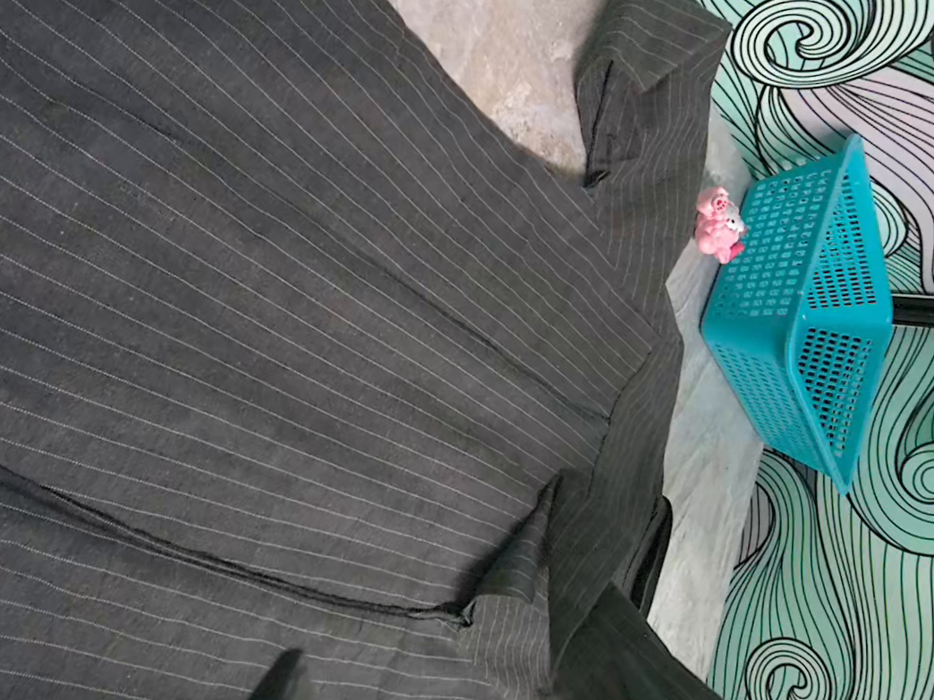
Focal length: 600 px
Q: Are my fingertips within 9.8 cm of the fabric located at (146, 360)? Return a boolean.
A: false
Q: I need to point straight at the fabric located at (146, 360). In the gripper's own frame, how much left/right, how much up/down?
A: left: 13.0 cm, then down: 3.9 cm
